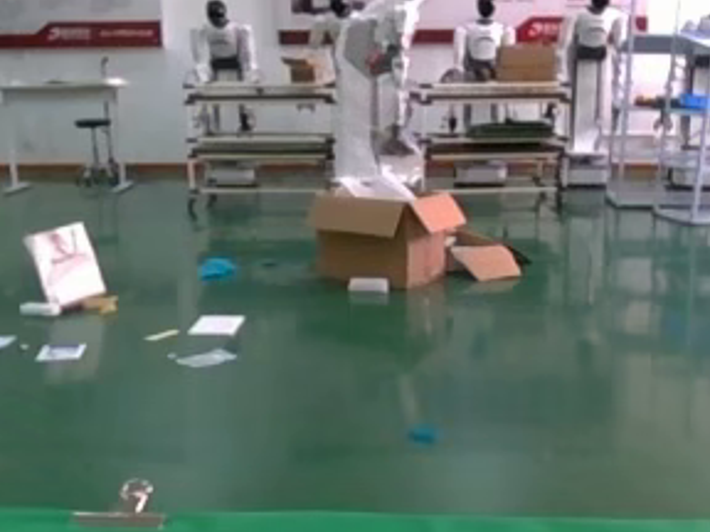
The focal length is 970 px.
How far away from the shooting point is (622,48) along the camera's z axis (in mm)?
6969

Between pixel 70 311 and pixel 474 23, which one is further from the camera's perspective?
pixel 474 23

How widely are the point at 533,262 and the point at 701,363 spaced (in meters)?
1.596

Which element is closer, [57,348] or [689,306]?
[57,348]

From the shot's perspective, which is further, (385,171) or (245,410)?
(385,171)

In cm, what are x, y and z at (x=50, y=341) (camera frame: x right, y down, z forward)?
(-118.6, 29.7, 378.6)

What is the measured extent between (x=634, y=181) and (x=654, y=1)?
1313 millimetres

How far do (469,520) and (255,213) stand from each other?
18.422ft

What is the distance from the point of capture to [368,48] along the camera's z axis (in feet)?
18.819

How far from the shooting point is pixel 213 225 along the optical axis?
19.400 feet

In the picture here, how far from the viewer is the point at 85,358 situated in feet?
11.784

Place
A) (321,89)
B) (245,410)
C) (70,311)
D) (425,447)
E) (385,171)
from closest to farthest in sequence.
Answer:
(425,447) < (245,410) < (70,311) < (385,171) < (321,89)

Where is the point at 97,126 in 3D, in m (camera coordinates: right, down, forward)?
(-1.929, -1.034, 7.412)

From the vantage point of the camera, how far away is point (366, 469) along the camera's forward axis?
2684 mm

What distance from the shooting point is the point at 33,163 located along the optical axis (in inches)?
296.85

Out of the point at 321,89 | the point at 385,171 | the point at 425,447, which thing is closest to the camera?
the point at 425,447

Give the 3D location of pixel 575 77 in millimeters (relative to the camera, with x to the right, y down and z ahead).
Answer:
(1562, -1324, 6928)

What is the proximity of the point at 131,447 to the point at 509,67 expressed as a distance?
15.784 ft

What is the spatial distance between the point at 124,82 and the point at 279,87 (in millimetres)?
1492

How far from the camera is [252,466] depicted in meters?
2.696

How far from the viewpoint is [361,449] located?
2.816 meters

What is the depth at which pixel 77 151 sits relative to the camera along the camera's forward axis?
296.18 inches

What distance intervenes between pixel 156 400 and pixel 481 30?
4528mm
